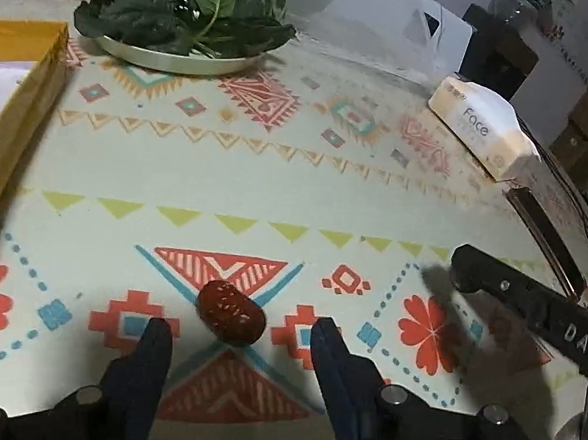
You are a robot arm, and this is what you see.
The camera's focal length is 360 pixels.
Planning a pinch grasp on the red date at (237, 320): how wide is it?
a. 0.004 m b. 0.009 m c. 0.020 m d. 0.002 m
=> c
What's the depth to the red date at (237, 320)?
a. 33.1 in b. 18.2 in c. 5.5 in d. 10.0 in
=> c
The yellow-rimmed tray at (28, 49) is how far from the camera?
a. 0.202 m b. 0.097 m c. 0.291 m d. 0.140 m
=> a
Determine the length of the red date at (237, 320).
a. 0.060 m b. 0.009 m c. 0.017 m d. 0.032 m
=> d
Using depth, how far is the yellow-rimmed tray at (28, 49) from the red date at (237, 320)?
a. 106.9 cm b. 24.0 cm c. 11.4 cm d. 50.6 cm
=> b
